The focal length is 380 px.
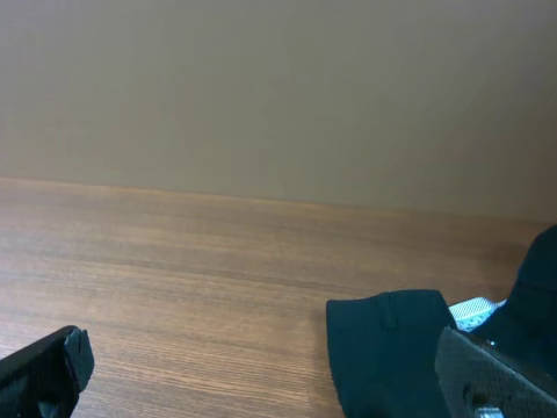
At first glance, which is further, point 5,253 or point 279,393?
point 5,253

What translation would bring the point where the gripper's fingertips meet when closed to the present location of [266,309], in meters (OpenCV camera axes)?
(-0.009, 0.069, 0.293)

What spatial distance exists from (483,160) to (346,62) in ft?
0.83

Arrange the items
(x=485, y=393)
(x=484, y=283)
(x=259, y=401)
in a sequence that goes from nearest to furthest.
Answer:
(x=485, y=393) → (x=259, y=401) → (x=484, y=283)

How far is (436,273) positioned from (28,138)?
2.233ft

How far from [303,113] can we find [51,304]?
40.8 centimetres

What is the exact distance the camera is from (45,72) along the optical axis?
57.7 centimetres

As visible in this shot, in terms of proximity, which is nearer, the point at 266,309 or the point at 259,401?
the point at 259,401

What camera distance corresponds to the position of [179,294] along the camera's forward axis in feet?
1.32

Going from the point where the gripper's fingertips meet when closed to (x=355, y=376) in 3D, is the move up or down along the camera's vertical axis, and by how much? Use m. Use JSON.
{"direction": "down", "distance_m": 0.092}

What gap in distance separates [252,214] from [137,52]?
0.971ft

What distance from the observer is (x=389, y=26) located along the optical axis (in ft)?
1.64

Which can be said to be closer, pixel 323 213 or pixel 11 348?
pixel 11 348

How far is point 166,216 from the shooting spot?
565 millimetres

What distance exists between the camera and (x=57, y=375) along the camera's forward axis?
0.08 metres

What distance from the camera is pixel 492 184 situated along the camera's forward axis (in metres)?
0.58

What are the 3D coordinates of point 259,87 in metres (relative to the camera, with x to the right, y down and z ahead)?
(-0.029, -0.179, 0.553)

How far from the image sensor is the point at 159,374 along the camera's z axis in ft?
1.01

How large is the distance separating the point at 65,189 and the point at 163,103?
0.24 meters

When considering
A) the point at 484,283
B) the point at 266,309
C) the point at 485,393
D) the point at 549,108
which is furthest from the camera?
the point at 549,108

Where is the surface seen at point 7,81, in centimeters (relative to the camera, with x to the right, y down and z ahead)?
(-44.2, -20.7, 59.1)

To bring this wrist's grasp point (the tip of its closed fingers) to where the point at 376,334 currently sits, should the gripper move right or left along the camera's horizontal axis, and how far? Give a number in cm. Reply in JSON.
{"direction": "right", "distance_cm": 8.3}

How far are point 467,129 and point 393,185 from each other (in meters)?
0.13

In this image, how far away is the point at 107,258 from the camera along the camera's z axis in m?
0.46

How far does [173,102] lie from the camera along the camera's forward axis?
578 millimetres

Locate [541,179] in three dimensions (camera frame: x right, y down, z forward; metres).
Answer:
(0.391, -0.044, 0.572)

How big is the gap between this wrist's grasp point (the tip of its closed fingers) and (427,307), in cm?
26.9
